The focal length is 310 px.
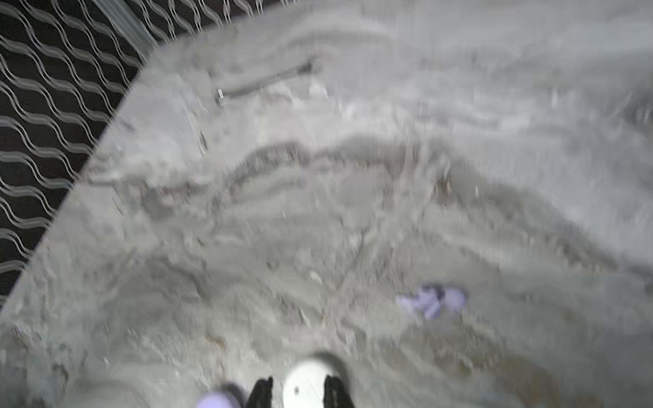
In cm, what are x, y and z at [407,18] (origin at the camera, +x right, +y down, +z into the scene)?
(10.5, -23.0, 43.2)

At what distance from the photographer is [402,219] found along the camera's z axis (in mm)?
292

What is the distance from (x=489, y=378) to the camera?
0.700ft

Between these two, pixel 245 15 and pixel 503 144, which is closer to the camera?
pixel 503 144

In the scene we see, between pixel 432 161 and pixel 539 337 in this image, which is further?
pixel 432 161

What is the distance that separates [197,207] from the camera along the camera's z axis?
1.281ft

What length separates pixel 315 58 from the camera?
1.511 ft

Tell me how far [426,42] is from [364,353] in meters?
0.347

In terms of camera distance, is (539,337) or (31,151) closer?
(539,337)

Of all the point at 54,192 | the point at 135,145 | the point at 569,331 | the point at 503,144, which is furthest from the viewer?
the point at 54,192

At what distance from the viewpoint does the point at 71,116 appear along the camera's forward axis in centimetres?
58.5

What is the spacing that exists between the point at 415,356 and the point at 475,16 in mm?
369

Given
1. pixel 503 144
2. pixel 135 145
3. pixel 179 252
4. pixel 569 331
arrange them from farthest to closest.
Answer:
pixel 135 145
pixel 179 252
pixel 503 144
pixel 569 331

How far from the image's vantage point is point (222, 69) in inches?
21.38

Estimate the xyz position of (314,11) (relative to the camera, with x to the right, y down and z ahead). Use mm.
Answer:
(-24, -300, 527)

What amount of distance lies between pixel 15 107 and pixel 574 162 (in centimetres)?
80.1

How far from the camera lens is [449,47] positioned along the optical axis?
380mm

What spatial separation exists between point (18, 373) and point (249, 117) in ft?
1.462

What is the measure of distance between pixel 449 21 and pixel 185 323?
1.493 feet

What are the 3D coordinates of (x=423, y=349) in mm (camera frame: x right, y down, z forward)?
(72, 104, 233)

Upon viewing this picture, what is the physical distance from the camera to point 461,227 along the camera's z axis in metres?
0.271

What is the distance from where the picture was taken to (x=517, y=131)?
0.300 metres

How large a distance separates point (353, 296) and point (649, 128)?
26.1 cm
